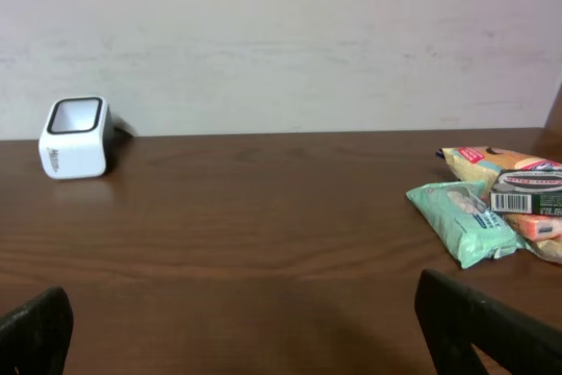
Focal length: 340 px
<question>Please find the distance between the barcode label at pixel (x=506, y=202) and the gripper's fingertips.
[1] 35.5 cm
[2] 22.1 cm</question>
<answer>1</answer>
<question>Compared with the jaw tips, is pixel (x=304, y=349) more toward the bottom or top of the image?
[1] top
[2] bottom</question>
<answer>2</answer>
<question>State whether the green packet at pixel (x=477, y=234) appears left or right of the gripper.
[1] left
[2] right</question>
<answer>2</answer>
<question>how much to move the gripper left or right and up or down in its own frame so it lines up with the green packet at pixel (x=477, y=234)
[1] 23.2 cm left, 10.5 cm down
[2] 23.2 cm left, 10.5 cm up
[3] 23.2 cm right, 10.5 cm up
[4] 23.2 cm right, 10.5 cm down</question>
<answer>4</answer>
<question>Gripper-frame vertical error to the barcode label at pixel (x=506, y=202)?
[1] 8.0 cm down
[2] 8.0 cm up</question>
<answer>1</answer>
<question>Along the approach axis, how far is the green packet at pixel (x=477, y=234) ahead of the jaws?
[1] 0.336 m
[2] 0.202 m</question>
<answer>2</answer>
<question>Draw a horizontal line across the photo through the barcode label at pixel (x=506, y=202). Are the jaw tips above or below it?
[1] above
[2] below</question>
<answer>2</answer>
